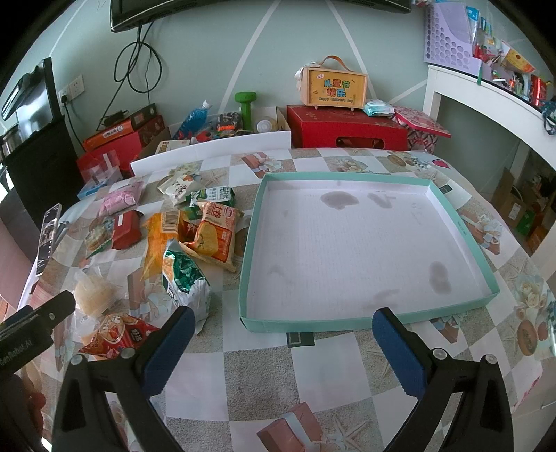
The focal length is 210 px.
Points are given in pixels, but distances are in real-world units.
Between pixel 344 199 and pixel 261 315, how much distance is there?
211 mm

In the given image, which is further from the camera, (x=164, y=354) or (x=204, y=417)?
(x=204, y=417)

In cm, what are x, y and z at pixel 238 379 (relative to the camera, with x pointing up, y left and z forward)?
(-11.7, 3.8, 15.9)

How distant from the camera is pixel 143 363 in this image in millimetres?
57

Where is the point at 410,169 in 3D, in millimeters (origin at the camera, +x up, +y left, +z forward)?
(162, -276, 377)

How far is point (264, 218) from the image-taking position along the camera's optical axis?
11.38 inches

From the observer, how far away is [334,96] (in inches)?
21.52

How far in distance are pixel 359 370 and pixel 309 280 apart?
0.346ft

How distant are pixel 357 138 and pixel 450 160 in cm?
80.4

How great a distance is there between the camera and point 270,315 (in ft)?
0.65

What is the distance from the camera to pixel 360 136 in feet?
1.64

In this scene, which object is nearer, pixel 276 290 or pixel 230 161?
pixel 276 290

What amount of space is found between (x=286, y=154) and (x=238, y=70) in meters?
0.44

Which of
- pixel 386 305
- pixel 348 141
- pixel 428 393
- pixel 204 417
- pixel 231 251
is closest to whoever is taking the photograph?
pixel 428 393

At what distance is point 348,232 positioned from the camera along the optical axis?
265 millimetres

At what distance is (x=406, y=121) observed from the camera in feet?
1.62

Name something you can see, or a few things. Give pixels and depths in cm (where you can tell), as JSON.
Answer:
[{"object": "green dumbbell", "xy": [246, 104], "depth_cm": 58.4}, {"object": "green-white bag", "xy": [188, 282], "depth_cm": 16.9}, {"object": "empty teal-rimmed tray", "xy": [459, 224], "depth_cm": 23.3}, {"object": "white shelf", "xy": [487, 101]}, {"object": "white board", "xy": [209, 150], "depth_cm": 43.4}]

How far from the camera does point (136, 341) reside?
0.457ft
